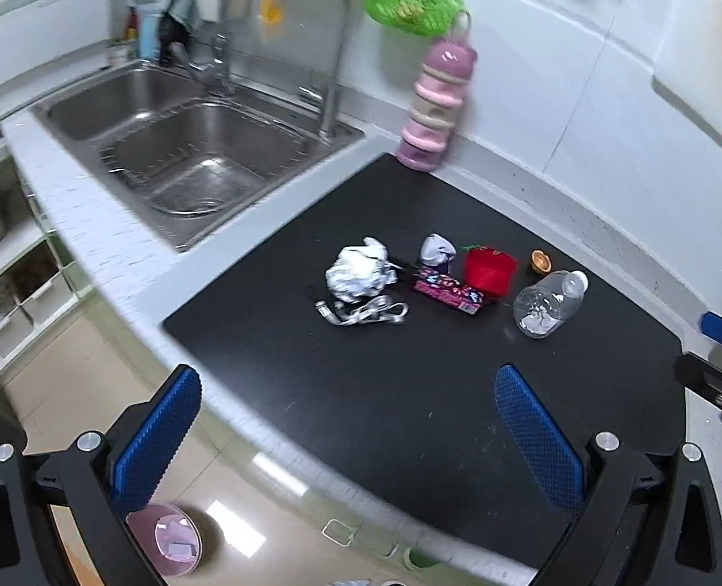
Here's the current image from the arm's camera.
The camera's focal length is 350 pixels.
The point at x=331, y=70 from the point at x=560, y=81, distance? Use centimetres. approximately 36.6 centimetres
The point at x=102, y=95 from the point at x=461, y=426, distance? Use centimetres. approximately 106.3 centimetres
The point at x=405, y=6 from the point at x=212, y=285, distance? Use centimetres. approximately 45.0 centimetres
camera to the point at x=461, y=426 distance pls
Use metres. approximately 0.297 metres
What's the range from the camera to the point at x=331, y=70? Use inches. approximately 19.1 inches
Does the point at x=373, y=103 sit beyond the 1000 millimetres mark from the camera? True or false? false
